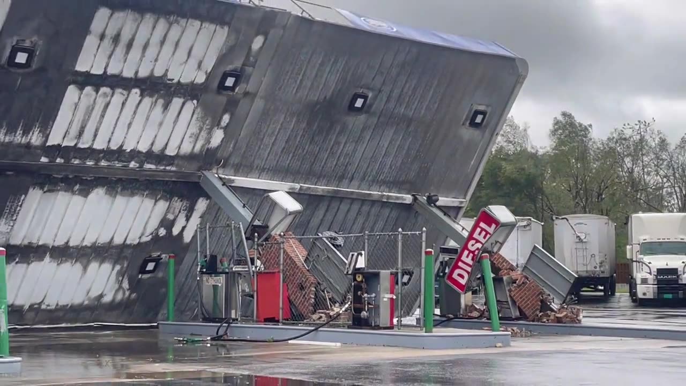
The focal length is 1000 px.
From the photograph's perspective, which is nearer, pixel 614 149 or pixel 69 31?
pixel 69 31

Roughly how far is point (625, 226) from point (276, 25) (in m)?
49.3

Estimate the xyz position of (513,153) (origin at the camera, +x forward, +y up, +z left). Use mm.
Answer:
(74500, 2922, -12623)

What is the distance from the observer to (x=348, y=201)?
79.8 feet

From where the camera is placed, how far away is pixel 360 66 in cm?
2191

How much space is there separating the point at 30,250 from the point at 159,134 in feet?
11.0

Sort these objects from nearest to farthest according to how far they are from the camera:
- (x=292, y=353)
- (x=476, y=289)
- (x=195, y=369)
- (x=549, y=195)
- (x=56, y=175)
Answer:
(x=195, y=369) → (x=292, y=353) → (x=56, y=175) → (x=476, y=289) → (x=549, y=195)

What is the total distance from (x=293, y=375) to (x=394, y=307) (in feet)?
20.2

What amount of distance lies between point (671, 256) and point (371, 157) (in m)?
17.9

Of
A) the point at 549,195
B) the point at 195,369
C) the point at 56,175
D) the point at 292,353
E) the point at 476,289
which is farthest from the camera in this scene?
the point at 549,195

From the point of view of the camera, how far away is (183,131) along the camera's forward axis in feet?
66.1

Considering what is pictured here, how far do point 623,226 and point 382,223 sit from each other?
45421 mm

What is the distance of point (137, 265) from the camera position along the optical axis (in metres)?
21.3

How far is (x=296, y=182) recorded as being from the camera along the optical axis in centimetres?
2286

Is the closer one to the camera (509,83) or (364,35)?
(364,35)

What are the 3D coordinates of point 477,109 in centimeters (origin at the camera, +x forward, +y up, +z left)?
(2517, 210, -337)

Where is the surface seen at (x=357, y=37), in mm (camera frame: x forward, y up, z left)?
(21094, 3259, -298)

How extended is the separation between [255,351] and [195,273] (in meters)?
7.13

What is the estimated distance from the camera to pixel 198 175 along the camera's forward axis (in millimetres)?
20766

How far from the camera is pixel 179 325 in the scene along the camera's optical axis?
20.0 meters

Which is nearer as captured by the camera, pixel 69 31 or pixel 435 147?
pixel 69 31

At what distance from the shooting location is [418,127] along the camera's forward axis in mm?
24281

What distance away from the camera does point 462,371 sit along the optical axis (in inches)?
486
